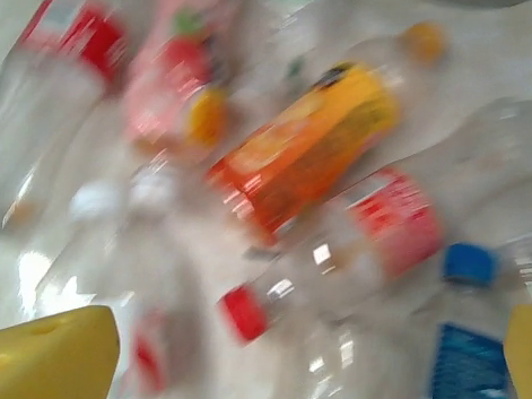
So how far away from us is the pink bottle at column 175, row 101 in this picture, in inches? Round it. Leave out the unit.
11
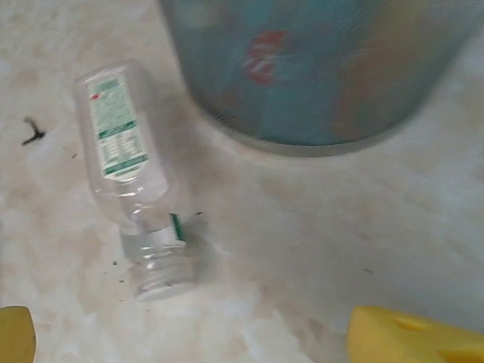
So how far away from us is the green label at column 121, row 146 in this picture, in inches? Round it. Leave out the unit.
10
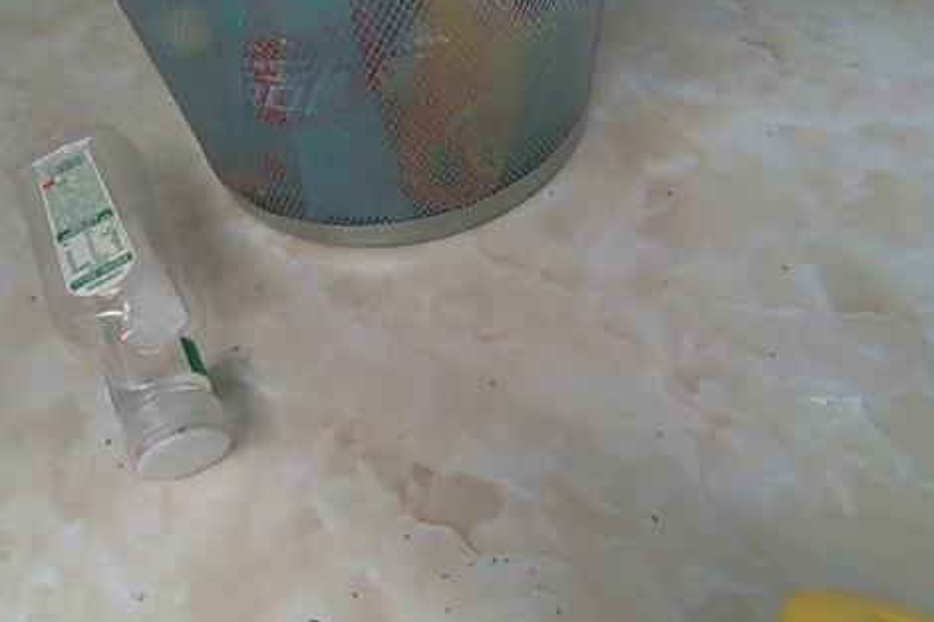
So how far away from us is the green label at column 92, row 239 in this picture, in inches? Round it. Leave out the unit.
13
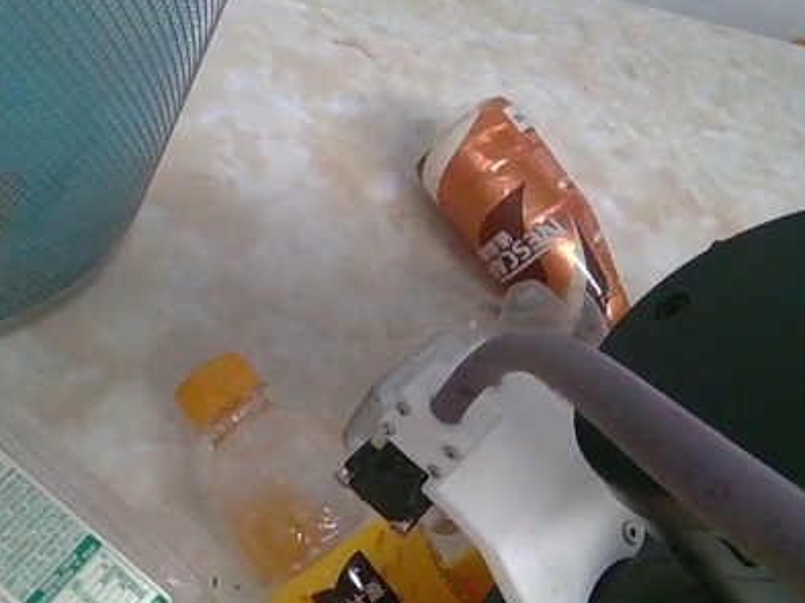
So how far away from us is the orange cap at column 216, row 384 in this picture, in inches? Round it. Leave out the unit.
13
